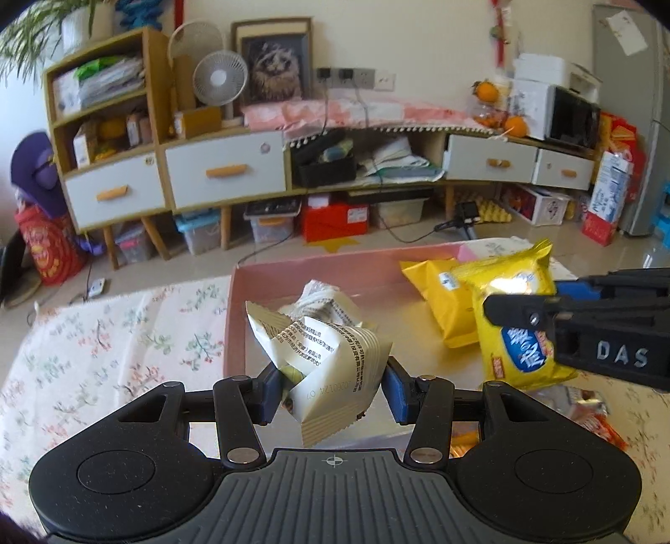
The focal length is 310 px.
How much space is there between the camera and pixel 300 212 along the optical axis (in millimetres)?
1054

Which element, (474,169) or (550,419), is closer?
(550,419)

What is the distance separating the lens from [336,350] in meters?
0.115

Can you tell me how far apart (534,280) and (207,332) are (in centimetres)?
27.8

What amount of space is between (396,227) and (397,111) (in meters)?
0.433

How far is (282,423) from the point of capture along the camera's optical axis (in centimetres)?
20.9

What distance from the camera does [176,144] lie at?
29.84 inches

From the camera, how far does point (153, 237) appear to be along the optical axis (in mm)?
931

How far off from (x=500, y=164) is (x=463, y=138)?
20.4 centimetres

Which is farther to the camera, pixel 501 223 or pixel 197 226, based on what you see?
pixel 501 223

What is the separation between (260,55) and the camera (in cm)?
85.2

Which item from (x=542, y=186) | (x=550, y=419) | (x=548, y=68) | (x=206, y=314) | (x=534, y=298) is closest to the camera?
(x=550, y=419)

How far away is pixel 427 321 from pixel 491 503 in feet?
0.863

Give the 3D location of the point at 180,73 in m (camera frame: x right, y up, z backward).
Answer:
(-0.492, 0.684, -0.720)

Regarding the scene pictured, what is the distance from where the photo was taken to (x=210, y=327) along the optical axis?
0.962 ft

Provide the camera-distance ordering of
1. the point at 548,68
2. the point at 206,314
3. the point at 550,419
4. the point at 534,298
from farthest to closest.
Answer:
the point at 548,68 → the point at 206,314 → the point at 534,298 → the point at 550,419

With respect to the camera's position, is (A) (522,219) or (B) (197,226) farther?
(A) (522,219)

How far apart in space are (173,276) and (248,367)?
2.692 feet

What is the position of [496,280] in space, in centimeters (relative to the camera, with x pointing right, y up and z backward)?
(8.9, 0.5, -15.8)

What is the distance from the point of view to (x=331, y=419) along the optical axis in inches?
4.51

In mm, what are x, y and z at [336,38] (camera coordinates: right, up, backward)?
(2, 940, -895)

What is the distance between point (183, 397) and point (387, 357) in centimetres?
8.1

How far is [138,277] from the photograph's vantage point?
91.7cm
